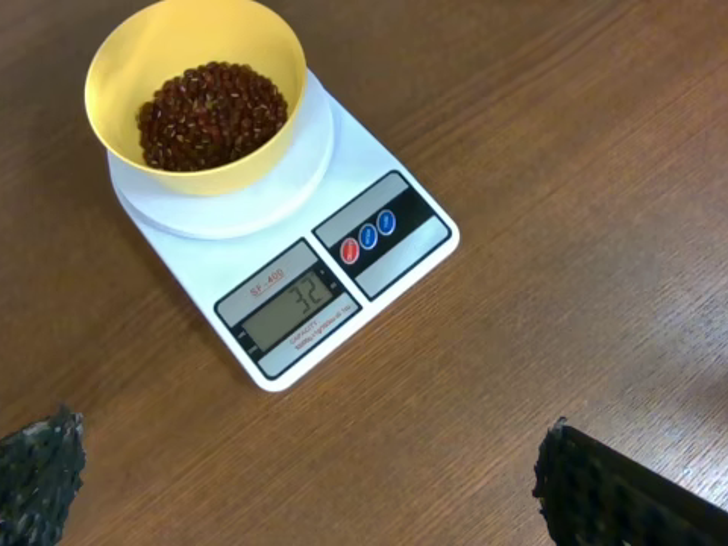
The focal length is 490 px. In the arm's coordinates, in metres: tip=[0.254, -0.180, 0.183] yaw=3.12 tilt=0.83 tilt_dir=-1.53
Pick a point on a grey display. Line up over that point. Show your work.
Grey display: at (278, 317)
Where the gripper would land: (337, 459)
Offset right in the image ≈ -0.034 m
Offset up in the image ≈ 0.076 m
Image right, in the arm's axes = (cos(yaw), sin(yaw)) = (cos(3.12), sin(3.12)) = (-1.000, 0.022)
Image up, in the arm's axes = (-sin(yaw), cos(yaw)) = (-0.022, -1.000)
Move = offset right × image right + offset up × image up = -0.034 × (-1.000, 0.022) + 0.076 × (-0.022, -1.000) = (0.032, -0.077) m
Target = tip + move = (0.254, -0.180) + (0.032, -0.077) = (0.286, -0.257) m
Length of the move = √(0.032² + (-0.077)²) = 0.083 m
Lined up to begin with (within 0.02 m)? 0.083 ≥ 0.02, so no
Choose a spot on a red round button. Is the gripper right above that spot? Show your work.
Red round button: at (349, 247)
Where the gripper would land: (337, 459)
Offset right in the image ≈ 0.008 m
Offset up in the image ≈ 0.118 m
Image right, in the arm's axes = (cos(yaw), sin(yaw)) = (cos(3.12), sin(3.12)) = (-1.000, 0.022)
Image up, in the arm's axes = (-sin(yaw), cos(yaw)) = (-0.022, -1.000)
Move = offset right × image right + offset up × image up = 0.008 × (-1.000, 0.022) + 0.118 × (-0.022, -1.000) = (-0.011, -0.118) m
Target = tip + move = (0.254, -0.180) + (-0.011, -0.118) = (0.243, -0.298) m
Length of the move = √((-0.011)² + (-0.118)²) = 0.119 m
Lined up (within 0.02 m)? 0.119 ≥ 0.02, so no
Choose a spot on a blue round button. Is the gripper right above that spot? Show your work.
Blue round button: at (385, 217)
Where the gripper would land: (337, 459)
Offset right in the image ≈ 0.031 m
Offset up in the image ≈ 0.139 m
Image right, in the arm's axes = (cos(yaw), sin(yaw)) = (cos(3.12), sin(3.12)) = (-1.000, 0.022)
Image up, in the arm's axes = (-sin(yaw), cos(yaw)) = (-0.022, -1.000)
Move = offset right × image right + offset up × image up = 0.031 × (-1.000, 0.022) + 0.139 × (-0.022, -1.000) = (-0.034, -0.138) m
Target = tip + move = (0.254, -0.180) + (-0.034, -0.138) = (0.220, -0.318) m
Length of the move = √((-0.034)² + (-0.138)²) = 0.142 m
Lined up (within 0.02 m)? 0.142 ≥ 0.02, so no
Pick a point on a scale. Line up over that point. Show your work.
Scale: at (294, 255)
Where the gripper would land: (337, 459)
Offset right in the image ≈ -0.024 m
Offset up in the image ≈ 0.113 m
Image right, in the arm's axes = (cos(yaw), sin(yaw)) = (cos(3.12), sin(3.12)) = (-1.000, 0.022)
Image up, in the arm's axes = (-sin(yaw), cos(yaw)) = (-0.022, -1.000)
Move = offset right × image right + offset up × image up = -0.024 × (-1.000, 0.022) + 0.113 × (-0.022, -1.000) = (0.022, -0.114) m
Target = tip + move = (0.254, -0.180) + (0.022, -0.114) = (0.276, -0.294) m
Length of the move = √(0.022² + (-0.114)²) = 0.116 m
Lined up to begin with (within 0.02 m)? 0.116 ≥ 0.02, so no
